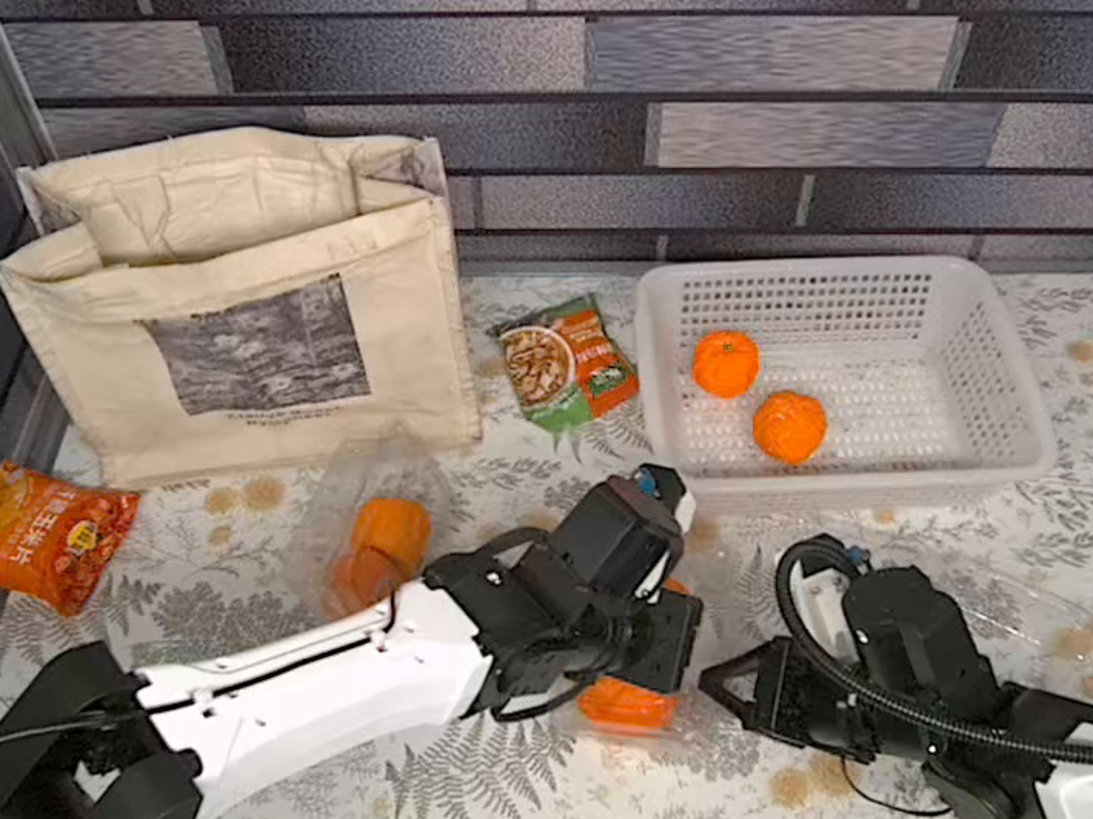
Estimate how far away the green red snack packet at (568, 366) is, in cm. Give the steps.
Endpoints: (542, 313), (595, 419)
True span ≈ 12.7 cm
Apparent span = √((595 - 542)² + (419 - 313)²) = 119 px
Focal length ≈ 1120 px
Depth = focal length × true span / apparent span = 1120 × 12.7 / 119 = 119.5 cm
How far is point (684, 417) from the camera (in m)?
1.11
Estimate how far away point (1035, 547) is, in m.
1.02
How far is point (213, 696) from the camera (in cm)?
47.9
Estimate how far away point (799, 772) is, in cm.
88.8
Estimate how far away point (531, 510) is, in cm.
104.0
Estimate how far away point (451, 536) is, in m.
1.03
